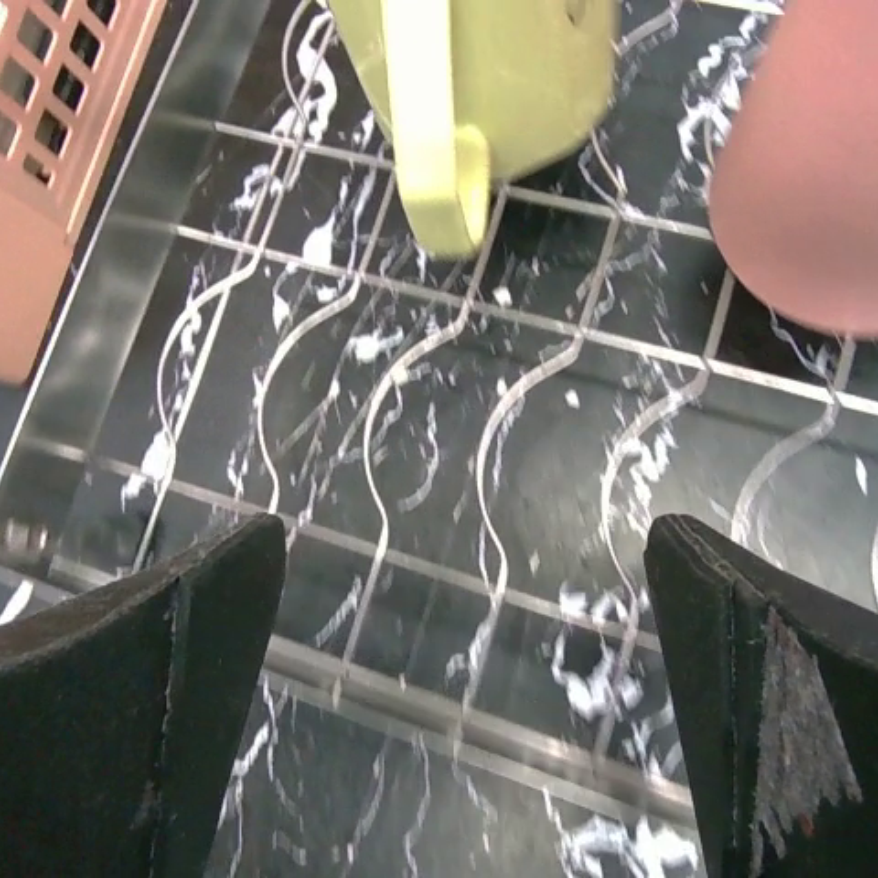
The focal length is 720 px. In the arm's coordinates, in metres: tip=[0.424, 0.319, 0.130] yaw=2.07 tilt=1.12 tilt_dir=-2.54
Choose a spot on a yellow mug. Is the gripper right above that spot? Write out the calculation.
Yellow mug: at (487, 90)
Spot straight below the gripper: (537, 563)
Offset right in the image ≈ 0.002 m
Offset up in the image ≈ 0.114 m
Image right, in the arm's axes = (cos(yaw), sin(yaw)) = (cos(2.07), sin(2.07)) = (-0.479, 0.878)
Image up, in the arm's axes = (-sin(yaw), cos(yaw)) = (-0.878, -0.479)
Move = offset right * image right + offset up * image up = 0.002 * (-0.479, 0.878) + 0.114 * (-0.878, -0.479) = (-0.101, -0.053) m
New position = tip + move = (0.424, 0.319) + (-0.101, -0.053) = (0.323, 0.266) m
Distance to move = sqrt((-0.101)^2 + (-0.053)^2) = 0.114 m
Lined up (within 0.02 m)? 0.114 >= 0.02, so no
